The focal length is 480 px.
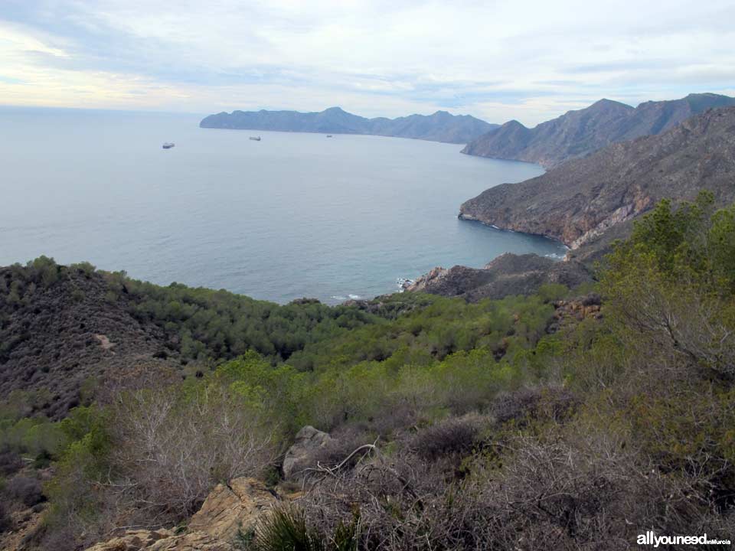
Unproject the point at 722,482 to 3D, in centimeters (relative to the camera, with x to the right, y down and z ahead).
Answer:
(429, 250, 582)

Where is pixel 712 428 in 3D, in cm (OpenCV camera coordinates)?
(437, 194, 610)

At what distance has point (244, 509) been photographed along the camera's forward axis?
20.6ft

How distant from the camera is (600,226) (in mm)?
76500

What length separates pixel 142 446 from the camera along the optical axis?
9.30m

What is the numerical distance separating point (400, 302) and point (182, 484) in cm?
3970

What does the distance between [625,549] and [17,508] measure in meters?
14.0

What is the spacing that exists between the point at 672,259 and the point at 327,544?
12.5m

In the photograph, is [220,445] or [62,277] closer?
[220,445]

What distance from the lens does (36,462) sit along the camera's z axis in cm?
1530

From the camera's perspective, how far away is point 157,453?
28.5 feet

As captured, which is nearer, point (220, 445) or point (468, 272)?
point (220, 445)

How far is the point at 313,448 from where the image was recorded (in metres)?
11.0

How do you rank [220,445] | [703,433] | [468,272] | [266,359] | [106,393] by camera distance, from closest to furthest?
[703,433], [220,445], [106,393], [266,359], [468,272]

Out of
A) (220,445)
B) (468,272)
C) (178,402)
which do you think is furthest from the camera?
(468,272)

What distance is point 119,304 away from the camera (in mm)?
30562

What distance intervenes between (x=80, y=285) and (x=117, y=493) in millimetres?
25632

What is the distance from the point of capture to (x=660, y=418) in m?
6.56

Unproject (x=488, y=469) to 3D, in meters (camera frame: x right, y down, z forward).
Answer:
(1.76, 2.83, 7.02)

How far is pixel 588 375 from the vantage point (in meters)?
10.6

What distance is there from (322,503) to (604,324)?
1167 cm

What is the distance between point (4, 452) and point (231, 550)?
15.7 meters

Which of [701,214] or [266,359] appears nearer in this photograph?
[701,214]
